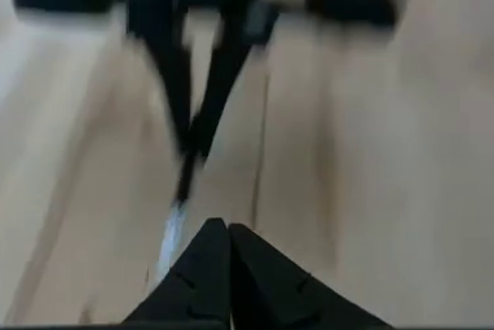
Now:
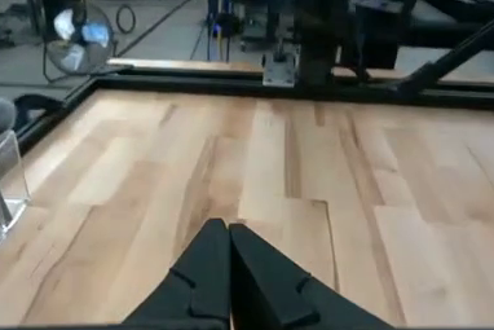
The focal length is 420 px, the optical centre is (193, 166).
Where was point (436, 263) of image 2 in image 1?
[407, 149]
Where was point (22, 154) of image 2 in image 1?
out of view
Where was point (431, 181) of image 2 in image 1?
[430, 11]
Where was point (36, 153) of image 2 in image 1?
out of view
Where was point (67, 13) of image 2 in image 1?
out of view
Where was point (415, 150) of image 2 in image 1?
out of view
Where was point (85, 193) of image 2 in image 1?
out of view
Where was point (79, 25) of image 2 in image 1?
out of view
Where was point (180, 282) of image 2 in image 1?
on the gripper
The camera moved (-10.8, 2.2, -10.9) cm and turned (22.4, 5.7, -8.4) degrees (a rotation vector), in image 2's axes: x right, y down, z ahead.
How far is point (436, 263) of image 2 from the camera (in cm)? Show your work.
Same point in image 1: (407, 149)
Lens distortion: small
Corrected for the turn = (407, 149) rotated by (-22.4, -5.7, 8.4) degrees = (358, 347)
Parallax in y = 347 - 263 = 84 px
Pixels from centre = 347 - 166 = 181 px
Depth = (focal length × move down - pixels from centre × move ahead) / parallax = (420 × 2.2 - 181 × (-10.9)) / 84 = (924 - (-1972.9)) / 84 = 2896.9 / 84 = 34.5 cm
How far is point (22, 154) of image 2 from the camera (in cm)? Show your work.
Same point in image 1: out of view, so can't triangulate
Estimated depth ≈ 51.7 cm
